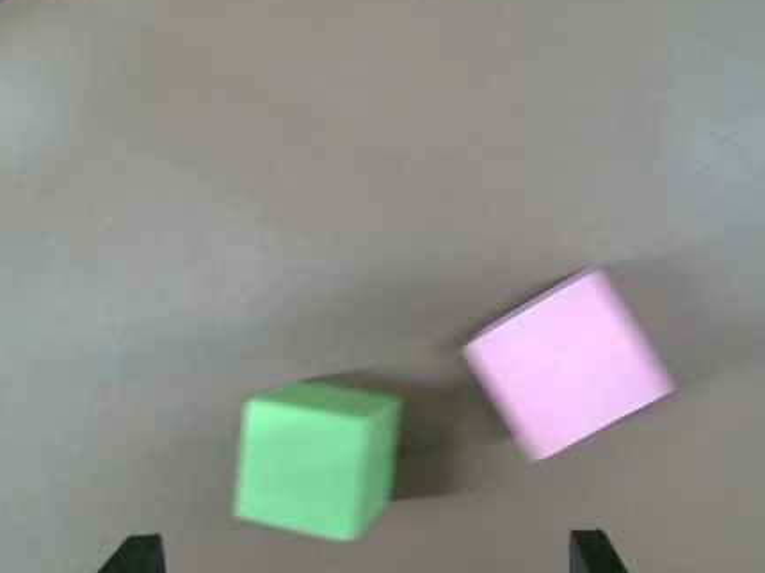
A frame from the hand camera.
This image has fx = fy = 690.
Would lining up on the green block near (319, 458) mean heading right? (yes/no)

No.

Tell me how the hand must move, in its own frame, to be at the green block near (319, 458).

32 millimeters left, 36 millimeters down and 153 millimeters forward.

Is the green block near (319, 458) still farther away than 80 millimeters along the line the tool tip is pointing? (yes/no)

Yes.

